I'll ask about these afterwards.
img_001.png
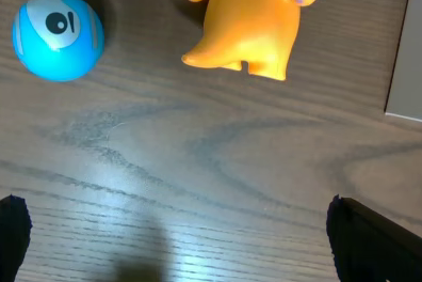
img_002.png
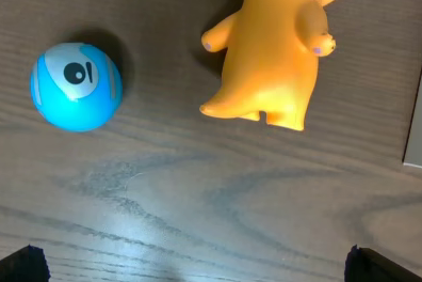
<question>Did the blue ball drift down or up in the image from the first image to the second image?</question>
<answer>down</answer>
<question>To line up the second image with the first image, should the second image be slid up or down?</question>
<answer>up</answer>
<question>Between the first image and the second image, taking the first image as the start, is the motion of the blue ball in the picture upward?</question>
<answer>no</answer>
